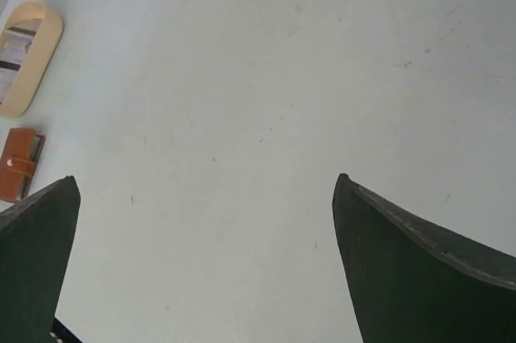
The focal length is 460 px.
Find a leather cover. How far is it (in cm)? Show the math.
Position in the image: (14, 173)
Opposite edges: (5, 200), (29, 128)
Size in pixels = sqrt((29 - 5)**2 + (200 - 128)**2) = 76 px
Real size ~ 10.6 cm
Depth = focal length * real size / size in pixels = 460 * 10.6 / 76 = 64.2 cm
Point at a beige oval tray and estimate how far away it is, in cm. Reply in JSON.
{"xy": [33, 15], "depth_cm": 73.8}
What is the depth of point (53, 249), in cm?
12.3
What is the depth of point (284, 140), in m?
0.456
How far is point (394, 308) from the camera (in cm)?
10.1
